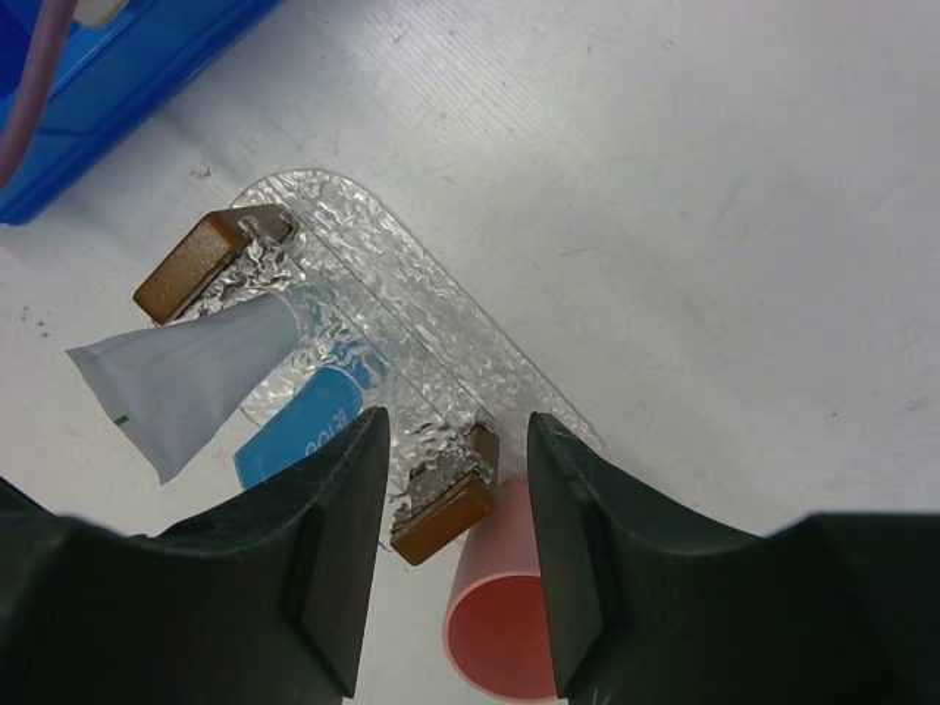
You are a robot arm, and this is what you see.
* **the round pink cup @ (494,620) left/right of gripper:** Right.
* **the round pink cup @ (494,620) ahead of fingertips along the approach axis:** 0.9 centimeters.
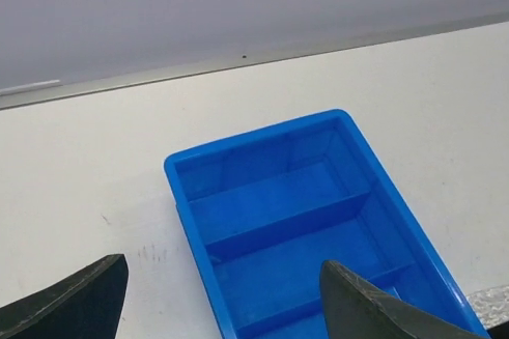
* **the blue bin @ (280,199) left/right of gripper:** Right.
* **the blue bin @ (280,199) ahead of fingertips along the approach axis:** 23.4 centimeters.
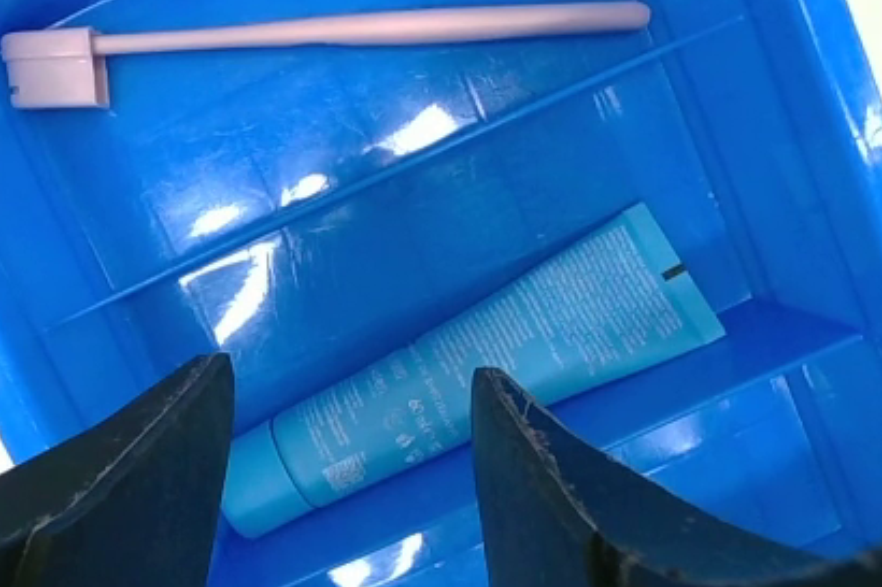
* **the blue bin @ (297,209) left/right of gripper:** Left.
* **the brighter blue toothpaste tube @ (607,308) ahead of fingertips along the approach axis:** 6.7 centimeters.
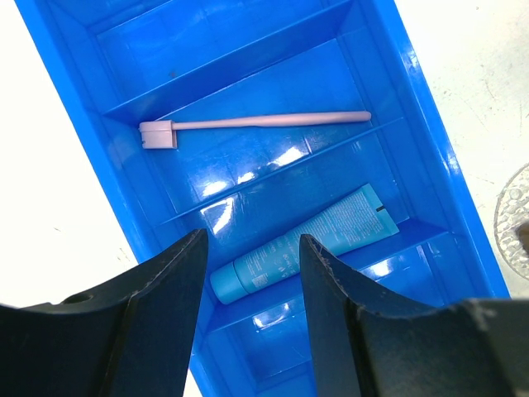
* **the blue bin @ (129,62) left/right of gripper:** Left.
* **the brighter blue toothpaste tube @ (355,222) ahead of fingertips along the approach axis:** 6.8 centimeters.
